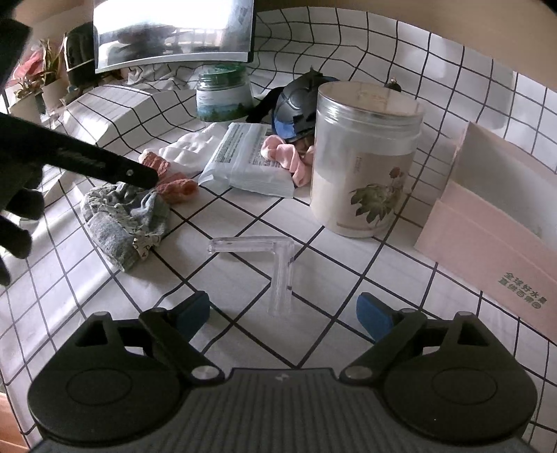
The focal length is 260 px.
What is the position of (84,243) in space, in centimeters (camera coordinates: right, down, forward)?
(-20.7, 0.4, 21.1)

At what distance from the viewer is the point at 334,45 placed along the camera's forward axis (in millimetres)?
309

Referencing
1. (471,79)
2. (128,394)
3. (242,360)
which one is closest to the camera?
(128,394)

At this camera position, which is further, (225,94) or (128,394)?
(225,94)

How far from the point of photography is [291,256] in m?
0.200

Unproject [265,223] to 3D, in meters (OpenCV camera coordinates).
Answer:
(-0.016, -0.014, 0.223)

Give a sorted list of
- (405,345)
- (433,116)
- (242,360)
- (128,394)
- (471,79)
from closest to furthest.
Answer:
(128,394), (405,345), (242,360), (471,79), (433,116)

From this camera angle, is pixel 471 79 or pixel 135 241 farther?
pixel 471 79

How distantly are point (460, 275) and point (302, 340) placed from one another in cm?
14.0

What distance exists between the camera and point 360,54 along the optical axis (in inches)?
11.64

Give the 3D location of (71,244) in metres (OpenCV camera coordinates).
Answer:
(-0.228, 0.006, 0.210)

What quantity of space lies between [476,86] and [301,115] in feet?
0.811

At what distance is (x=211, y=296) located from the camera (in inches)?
7.05

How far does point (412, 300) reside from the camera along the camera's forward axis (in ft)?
0.563

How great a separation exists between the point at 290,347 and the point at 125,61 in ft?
2.495

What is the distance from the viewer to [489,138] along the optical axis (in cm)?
23.0

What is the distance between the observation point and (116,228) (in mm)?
182

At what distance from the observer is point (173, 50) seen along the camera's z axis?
1.177ft

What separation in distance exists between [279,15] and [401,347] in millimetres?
476

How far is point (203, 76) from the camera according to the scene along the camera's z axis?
0.284 m

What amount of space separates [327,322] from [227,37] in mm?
379

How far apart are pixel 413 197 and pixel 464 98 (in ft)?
0.600

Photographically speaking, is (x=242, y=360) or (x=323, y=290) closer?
(x=242, y=360)
